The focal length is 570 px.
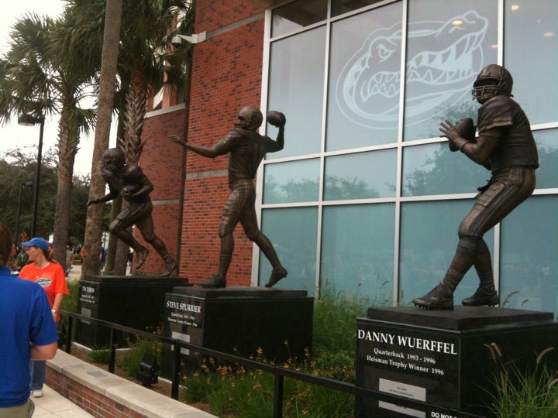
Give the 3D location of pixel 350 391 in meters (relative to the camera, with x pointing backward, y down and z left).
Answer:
(-3.69, 1.17, -0.46)

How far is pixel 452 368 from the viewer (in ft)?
12.6

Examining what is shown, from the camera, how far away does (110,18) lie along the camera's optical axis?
13.1m

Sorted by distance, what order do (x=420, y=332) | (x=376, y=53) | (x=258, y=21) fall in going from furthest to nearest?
(x=258, y=21) > (x=376, y=53) > (x=420, y=332)

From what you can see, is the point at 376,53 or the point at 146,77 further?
the point at 146,77

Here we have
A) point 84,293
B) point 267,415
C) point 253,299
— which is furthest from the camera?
point 84,293

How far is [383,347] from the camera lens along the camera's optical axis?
4.24m

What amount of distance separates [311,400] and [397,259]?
198 inches

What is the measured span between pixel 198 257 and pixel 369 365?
954cm

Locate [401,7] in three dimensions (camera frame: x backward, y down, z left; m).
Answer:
(-10.34, -3.63, -2.21)

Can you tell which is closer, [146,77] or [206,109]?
[206,109]

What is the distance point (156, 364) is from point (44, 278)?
1.51 metres

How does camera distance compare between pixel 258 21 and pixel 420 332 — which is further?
pixel 258 21

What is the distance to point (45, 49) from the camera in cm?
1877

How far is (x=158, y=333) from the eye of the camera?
8719mm

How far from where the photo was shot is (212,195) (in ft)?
43.5

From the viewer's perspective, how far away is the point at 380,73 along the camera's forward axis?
34.7 ft

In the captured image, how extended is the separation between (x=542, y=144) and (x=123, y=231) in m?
6.54

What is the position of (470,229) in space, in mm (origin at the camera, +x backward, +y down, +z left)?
(-4520, 162, -1509)

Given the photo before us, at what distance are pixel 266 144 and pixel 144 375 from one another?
3127 mm

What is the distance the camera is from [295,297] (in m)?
7.07

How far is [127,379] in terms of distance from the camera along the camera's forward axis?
22.2ft

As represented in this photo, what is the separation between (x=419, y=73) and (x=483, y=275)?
585 centimetres
